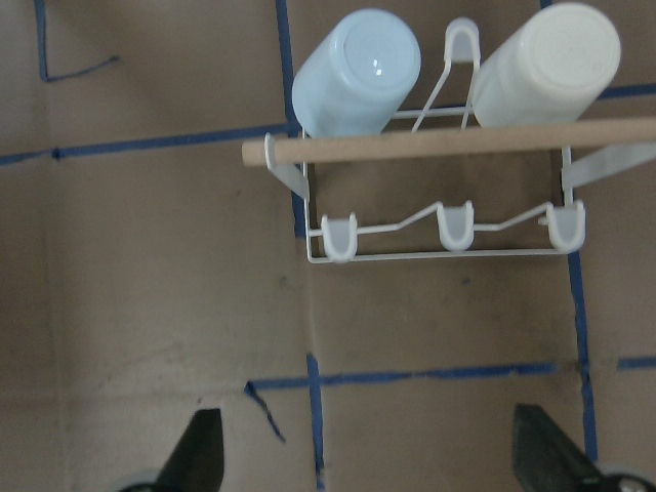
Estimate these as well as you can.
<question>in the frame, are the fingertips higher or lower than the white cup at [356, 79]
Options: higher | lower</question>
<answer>lower</answer>
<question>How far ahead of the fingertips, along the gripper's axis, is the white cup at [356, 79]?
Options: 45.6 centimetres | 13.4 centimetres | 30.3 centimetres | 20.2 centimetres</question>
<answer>13.4 centimetres</answer>
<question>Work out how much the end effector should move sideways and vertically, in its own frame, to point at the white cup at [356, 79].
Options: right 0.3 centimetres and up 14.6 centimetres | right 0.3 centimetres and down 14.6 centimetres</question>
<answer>right 0.3 centimetres and up 14.6 centimetres</answer>
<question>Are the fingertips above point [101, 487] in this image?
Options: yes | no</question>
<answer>yes</answer>
